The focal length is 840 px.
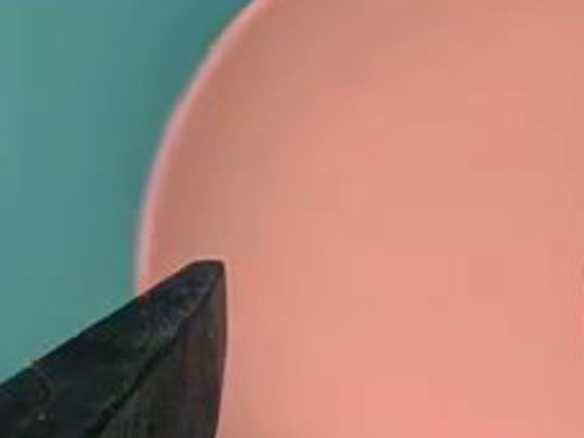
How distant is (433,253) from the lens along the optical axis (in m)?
0.205

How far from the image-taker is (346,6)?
0.179 meters

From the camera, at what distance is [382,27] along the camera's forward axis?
0.601 ft

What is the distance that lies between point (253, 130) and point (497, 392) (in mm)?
95

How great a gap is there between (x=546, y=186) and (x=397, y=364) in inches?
2.29

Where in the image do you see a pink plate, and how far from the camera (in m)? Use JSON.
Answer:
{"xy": [536, 194], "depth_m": 0.203}

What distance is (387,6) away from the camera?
0.181m

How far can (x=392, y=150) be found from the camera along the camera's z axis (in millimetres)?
195

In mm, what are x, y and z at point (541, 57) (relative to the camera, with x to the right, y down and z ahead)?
(59, -38, 191)

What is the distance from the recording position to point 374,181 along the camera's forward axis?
0.197 m

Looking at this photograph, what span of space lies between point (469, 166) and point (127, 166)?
0.081 m

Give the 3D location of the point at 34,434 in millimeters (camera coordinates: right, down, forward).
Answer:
(-19, 16, 65)

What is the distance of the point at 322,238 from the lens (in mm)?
199

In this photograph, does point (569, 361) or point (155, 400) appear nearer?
point (155, 400)

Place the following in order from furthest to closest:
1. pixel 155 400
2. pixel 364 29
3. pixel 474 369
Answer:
pixel 474 369 → pixel 364 29 → pixel 155 400

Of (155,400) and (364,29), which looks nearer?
(155,400)

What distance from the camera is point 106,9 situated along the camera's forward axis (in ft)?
0.608

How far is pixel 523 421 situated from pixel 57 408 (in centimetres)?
17.5
